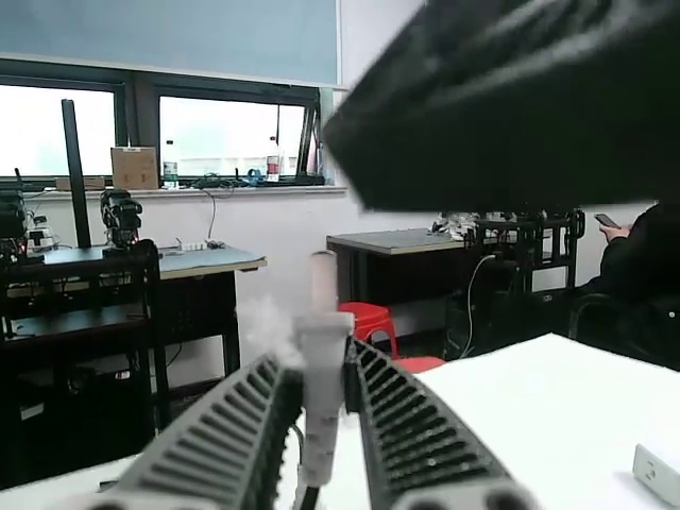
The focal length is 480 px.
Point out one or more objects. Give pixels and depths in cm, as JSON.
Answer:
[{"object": "white two-prong plug", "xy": [321, 338], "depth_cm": 11.9}]

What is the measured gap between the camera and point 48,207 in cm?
146.2

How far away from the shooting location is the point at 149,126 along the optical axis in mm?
1674

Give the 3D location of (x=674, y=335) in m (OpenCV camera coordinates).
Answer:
(0.691, 0.172, 0.969)

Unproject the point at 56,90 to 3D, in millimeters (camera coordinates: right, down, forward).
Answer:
(-881, -512, 1559)

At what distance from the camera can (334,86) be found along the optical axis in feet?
6.161

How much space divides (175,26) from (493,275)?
4.305ft

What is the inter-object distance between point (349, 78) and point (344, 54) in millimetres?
88

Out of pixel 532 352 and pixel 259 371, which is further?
pixel 532 352

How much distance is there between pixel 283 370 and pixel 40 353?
1.109 metres

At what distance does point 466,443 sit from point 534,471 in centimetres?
33.9

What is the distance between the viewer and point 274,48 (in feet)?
5.747

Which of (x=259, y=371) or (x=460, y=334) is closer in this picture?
(x=259, y=371)

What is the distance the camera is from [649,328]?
1019 mm

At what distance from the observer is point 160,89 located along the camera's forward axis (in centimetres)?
167.4

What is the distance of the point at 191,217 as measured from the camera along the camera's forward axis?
1690 millimetres

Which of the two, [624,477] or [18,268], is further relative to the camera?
[18,268]

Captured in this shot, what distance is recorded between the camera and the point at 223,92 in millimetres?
1766
